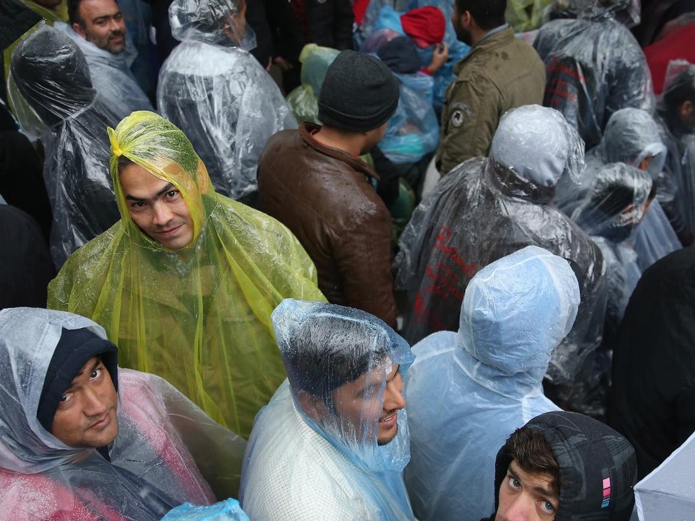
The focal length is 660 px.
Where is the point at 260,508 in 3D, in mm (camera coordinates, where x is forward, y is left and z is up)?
(1442, 190, -545)

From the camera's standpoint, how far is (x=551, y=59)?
3960 mm

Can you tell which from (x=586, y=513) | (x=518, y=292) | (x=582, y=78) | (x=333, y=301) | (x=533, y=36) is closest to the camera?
(x=586, y=513)

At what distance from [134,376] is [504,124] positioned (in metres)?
1.56

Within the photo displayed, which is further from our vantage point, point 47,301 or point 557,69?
point 557,69

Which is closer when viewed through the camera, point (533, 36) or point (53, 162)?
point (53, 162)

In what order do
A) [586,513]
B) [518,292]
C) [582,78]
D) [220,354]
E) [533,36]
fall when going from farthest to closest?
[533,36]
[582,78]
[220,354]
[518,292]
[586,513]

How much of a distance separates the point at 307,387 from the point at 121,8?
13.3ft

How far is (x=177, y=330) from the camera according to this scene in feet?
7.20

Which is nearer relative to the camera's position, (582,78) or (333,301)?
(333,301)

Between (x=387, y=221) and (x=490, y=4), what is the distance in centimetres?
166

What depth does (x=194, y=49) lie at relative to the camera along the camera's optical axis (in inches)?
134

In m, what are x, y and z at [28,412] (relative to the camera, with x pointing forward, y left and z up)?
(1.42, 0.68, -0.33)

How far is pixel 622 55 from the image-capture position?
3.76 metres

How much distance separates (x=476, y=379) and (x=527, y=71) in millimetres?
2243

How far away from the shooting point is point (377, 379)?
1484 mm

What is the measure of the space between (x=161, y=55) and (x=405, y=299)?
2.30 meters

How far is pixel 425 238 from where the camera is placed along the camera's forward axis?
2763mm

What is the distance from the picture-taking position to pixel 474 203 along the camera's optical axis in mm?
2530

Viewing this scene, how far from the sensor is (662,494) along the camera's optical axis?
1218mm

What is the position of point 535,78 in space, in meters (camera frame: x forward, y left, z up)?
(3.50, -1.01, 0.98)

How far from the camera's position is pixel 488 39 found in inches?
140

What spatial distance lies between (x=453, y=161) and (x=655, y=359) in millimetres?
1725
